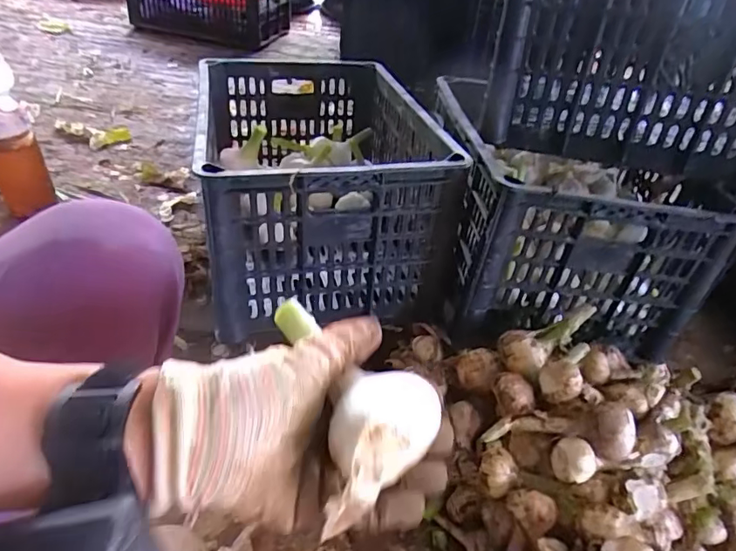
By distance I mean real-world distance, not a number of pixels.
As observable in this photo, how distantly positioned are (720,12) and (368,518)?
62.2cm

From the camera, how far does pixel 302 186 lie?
53.5 centimetres

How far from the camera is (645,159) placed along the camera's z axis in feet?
2.128

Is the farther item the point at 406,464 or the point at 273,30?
the point at 273,30

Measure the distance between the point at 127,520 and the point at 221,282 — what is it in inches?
15.67

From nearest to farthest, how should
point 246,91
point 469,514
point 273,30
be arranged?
1. point 469,514
2. point 246,91
3. point 273,30

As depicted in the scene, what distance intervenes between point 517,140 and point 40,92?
38.36 inches

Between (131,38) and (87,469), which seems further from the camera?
(131,38)

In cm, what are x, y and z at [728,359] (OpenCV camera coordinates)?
(51.4, 12.0, 75.6)

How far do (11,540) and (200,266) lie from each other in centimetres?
57.9

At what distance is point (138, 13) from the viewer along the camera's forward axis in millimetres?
1454

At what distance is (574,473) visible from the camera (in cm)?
50.9

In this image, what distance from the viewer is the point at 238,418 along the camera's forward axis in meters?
0.245

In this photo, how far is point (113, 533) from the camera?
19.7 centimetres

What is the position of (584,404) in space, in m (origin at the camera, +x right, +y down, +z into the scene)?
(0.228, 0.135, 0.559)

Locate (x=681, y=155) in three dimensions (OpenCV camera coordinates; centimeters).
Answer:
(37.5, -14.4, 63.5)

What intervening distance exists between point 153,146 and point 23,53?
0.520 m

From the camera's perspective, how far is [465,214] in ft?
2.157

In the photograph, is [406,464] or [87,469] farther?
[406,464]

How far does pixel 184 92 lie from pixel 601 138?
90.9 centimetres

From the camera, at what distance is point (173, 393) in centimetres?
23.6

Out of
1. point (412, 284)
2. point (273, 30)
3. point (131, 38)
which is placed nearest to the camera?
point (412, 284)

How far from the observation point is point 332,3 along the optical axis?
1742 millimetres
